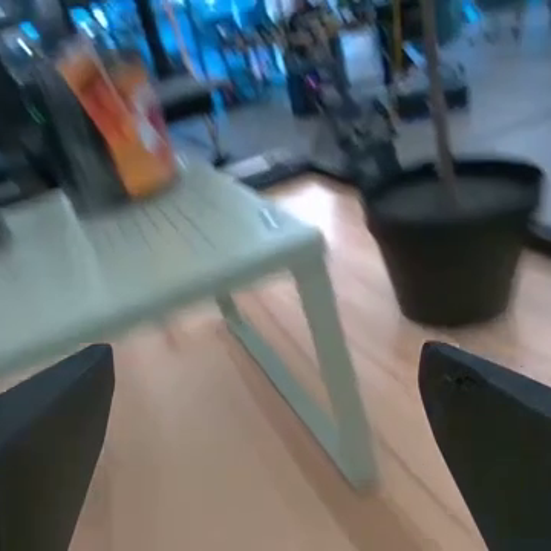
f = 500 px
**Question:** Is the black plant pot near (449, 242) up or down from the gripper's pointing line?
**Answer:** down

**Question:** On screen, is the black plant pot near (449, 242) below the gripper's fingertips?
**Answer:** no

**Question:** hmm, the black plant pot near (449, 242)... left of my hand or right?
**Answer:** right

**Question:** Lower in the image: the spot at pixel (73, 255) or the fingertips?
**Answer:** the fingertips

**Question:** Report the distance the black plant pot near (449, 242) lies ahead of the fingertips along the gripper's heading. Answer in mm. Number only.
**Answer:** 204

